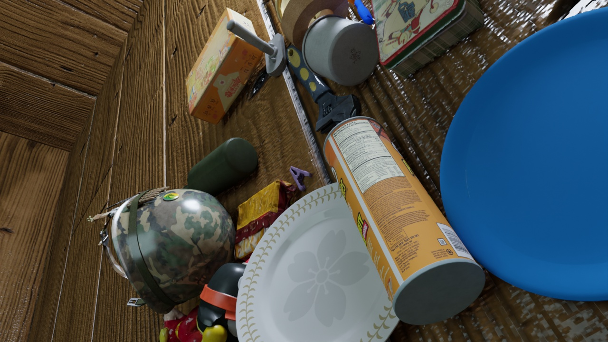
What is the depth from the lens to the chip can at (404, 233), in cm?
41.8
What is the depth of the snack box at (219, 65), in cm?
91.4
